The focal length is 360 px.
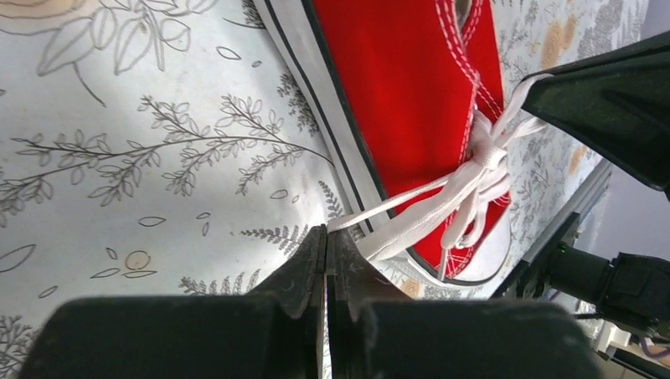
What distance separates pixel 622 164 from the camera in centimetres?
17.0

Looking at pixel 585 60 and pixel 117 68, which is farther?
pixel 585 60

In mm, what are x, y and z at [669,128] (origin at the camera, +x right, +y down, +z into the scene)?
(146, -27, 154)

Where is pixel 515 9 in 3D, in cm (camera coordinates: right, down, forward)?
(12.9, -12.9, 25.5)

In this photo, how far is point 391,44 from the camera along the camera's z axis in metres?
0.11

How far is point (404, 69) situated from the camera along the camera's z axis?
0.382 ft

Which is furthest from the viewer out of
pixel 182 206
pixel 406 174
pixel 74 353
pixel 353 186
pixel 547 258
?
pixel 547 258

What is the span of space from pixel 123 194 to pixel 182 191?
0.02 m

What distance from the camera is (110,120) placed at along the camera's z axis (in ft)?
0.34

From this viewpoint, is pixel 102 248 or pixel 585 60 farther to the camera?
pixel 585 60

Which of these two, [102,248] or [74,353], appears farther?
[102,248]

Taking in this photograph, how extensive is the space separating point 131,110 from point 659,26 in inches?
29.08

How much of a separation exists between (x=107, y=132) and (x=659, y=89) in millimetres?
212

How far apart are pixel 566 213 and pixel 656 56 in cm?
43.6

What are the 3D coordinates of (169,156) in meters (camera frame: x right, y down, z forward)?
(-0.055, -0.011, 0.119)

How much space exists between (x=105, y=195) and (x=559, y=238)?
1.787 feet

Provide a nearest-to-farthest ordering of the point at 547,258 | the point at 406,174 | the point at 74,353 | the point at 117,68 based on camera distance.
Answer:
the point at 74,353 < the point at 117,68 < the point at 406,174 < the point at 547,258

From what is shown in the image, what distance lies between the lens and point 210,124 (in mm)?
126

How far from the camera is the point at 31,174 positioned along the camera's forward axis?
3.77 inches

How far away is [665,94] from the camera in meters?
0.15

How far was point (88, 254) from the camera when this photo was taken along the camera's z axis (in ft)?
0.36

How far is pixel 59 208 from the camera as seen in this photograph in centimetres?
10.2

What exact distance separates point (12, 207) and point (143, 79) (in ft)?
0.16
